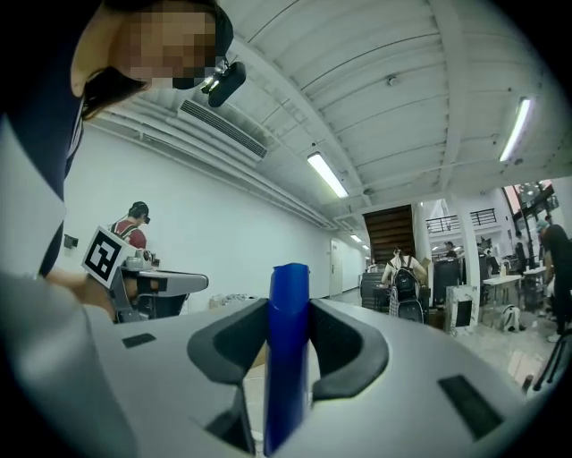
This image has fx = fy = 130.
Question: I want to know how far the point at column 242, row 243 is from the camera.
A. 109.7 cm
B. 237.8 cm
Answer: B

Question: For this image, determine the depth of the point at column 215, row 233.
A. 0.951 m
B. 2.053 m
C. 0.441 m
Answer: B

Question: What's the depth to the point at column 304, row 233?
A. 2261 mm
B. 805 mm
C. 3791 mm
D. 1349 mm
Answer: C

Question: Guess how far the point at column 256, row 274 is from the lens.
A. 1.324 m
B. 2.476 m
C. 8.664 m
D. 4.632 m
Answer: B

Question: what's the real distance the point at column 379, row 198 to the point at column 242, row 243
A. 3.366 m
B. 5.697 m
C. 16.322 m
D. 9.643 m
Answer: A

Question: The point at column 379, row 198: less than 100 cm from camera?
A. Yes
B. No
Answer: B

